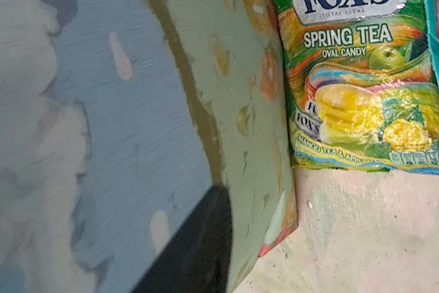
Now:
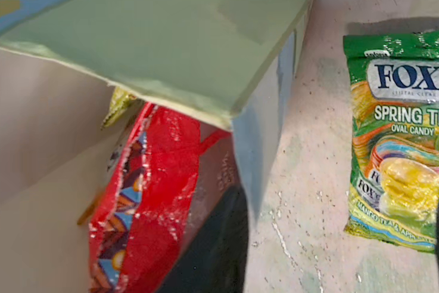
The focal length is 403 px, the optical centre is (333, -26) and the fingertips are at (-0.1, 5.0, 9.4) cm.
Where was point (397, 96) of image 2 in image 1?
[324, 19]
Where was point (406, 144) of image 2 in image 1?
[339, 68]
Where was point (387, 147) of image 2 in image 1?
[320, 75]
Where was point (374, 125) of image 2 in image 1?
[305, 54]
